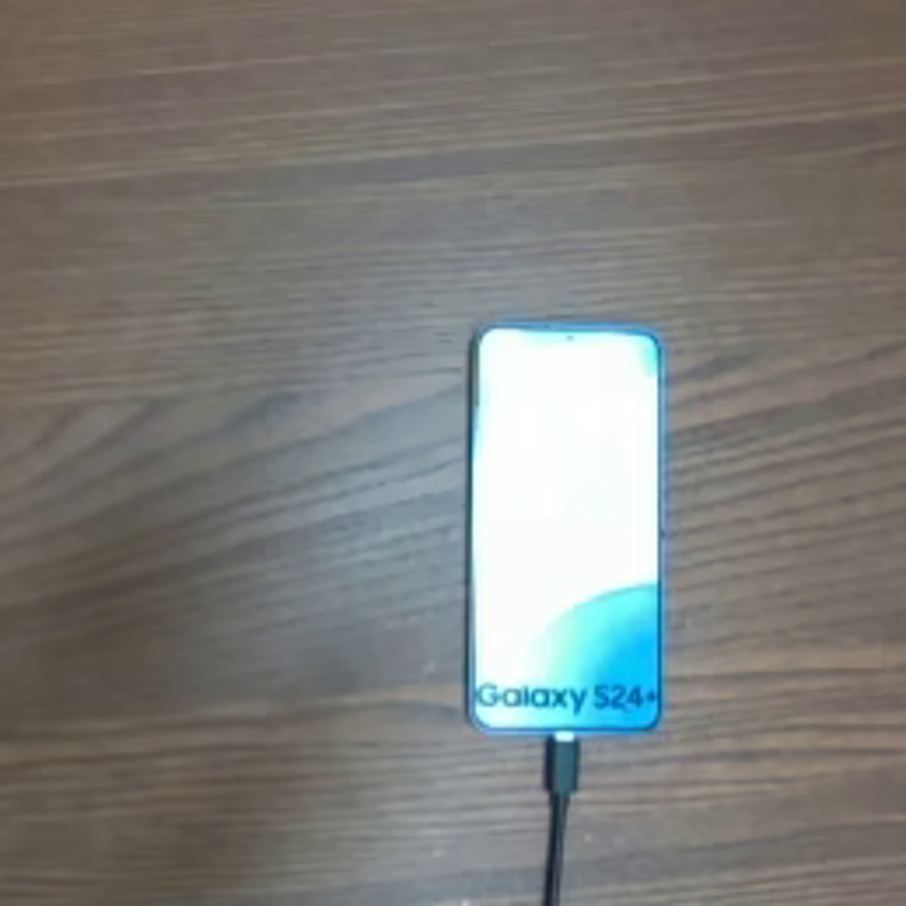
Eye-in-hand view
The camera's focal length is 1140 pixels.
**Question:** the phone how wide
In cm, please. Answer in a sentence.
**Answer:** It measures about 7.6 centimeters.

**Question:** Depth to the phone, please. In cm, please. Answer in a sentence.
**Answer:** The phone sits about 45.0 centimeters away.

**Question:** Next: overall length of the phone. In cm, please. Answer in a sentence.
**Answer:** It's 15.8 centimeters long.

